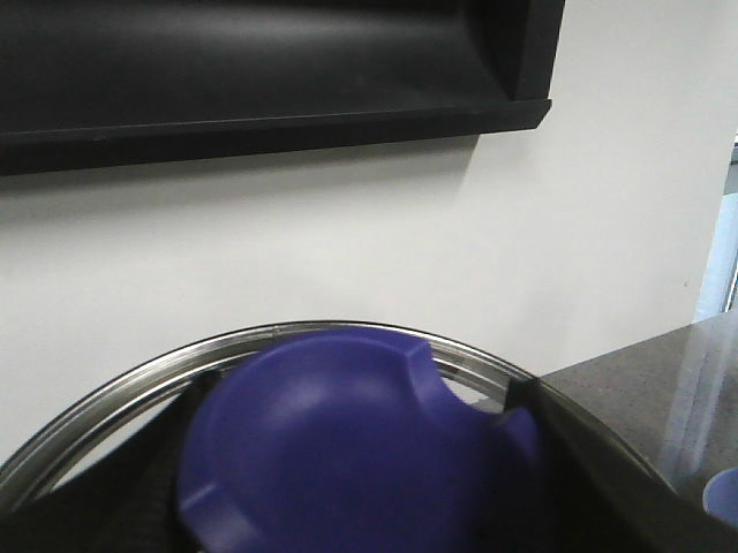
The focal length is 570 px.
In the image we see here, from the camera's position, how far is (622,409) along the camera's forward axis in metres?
0.613

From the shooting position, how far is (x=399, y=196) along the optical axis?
486 millimetres

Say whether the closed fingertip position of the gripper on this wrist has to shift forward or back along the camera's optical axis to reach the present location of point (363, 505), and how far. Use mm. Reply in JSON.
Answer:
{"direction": "back", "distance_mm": 20}

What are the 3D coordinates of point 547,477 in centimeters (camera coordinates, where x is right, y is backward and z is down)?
(2.8, -9.1, 3.6)

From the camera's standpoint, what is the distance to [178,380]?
6.24 inches

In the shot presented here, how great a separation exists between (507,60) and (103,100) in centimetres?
27.3

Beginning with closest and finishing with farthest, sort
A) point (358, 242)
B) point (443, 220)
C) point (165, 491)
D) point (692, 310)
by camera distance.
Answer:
point (165, 491)
point (358, 242)
point (443, 220)
point (692, 310)

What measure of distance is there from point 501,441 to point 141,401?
98mm

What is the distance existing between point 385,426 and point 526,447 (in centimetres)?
2.5

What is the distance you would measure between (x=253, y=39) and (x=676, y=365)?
616 mm

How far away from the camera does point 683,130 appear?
0.635 metres

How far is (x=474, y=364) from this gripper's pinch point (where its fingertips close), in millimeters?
70

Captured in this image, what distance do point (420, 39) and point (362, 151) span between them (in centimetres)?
9.5

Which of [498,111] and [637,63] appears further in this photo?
[637,63]

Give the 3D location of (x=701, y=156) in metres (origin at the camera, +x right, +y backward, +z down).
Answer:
(0.385, -0.666, -0.113)

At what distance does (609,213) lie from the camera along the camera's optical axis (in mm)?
623

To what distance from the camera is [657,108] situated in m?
0.603

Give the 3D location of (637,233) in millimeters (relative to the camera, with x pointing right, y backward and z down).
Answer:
(307, -658, -23)

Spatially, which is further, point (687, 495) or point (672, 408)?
point (672, 408)

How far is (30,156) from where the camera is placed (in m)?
0.288

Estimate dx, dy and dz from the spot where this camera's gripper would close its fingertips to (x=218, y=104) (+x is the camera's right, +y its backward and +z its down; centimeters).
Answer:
(-8.8, -21.7, -12.0)

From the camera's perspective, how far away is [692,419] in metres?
0.599

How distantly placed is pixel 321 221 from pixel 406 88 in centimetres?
12.6

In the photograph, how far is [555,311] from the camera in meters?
0.636

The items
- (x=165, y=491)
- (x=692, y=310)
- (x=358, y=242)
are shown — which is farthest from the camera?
(x=692, y=310)

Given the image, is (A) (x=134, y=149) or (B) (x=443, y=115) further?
(B) (x=443, y=115)

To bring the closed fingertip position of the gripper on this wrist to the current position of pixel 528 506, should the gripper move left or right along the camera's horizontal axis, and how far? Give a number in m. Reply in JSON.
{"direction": "right", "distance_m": 0.027}
